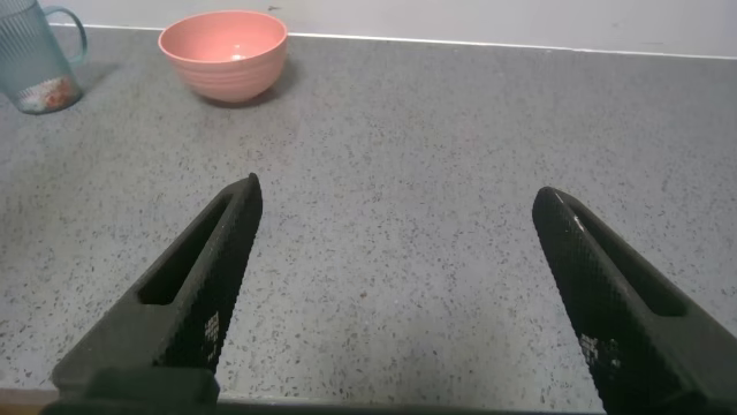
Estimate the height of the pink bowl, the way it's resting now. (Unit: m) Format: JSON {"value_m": 0.072}
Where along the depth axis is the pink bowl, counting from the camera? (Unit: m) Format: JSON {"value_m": 0.500}
